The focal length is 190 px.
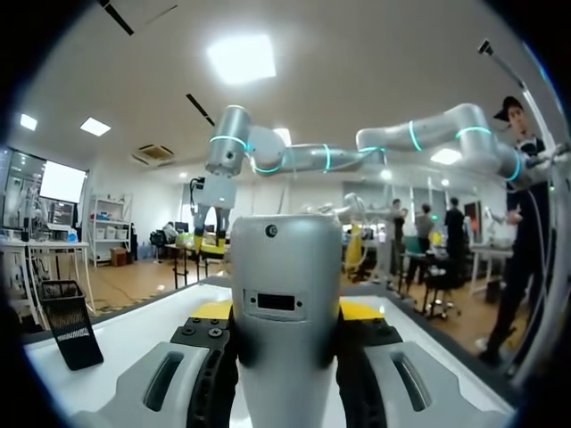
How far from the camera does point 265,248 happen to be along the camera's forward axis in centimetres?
7.3

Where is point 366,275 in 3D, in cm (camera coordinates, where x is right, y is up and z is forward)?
(151.0, -107.8, 342.8)

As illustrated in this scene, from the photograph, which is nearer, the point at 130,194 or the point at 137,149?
the point at 137,149

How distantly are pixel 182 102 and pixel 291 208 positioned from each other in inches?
139.34

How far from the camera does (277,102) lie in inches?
86.56

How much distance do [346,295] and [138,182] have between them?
541.6 cm

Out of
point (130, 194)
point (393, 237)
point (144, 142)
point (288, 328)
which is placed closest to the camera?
point (288, 328)

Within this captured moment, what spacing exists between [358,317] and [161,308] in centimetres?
43.7

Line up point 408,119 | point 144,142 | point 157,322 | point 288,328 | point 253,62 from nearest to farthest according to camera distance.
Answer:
1. point 288,328
2. point 157,322
3. point 253,62
4. point 408,119
5. point 144,142

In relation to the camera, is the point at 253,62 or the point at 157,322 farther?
the point at 253,62

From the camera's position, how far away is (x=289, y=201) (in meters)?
4.862

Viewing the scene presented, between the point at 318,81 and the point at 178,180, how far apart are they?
16.185 feet

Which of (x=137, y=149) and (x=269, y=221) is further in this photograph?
(x=137, y=149)

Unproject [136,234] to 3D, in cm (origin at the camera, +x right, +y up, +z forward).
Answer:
(-395.6, -34.5, 370.5)

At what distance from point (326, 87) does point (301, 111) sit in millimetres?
597

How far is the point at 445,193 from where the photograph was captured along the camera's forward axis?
3.736 m

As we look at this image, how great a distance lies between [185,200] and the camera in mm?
5250

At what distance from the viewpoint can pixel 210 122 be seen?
99.68 inches

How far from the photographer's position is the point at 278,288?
7.1 centimetres

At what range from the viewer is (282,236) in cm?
7.3

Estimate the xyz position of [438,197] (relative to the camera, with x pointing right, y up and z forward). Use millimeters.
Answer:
(3912, 613, 3830)

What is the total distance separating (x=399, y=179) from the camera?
432.5 centimetres

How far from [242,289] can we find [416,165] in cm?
478.8
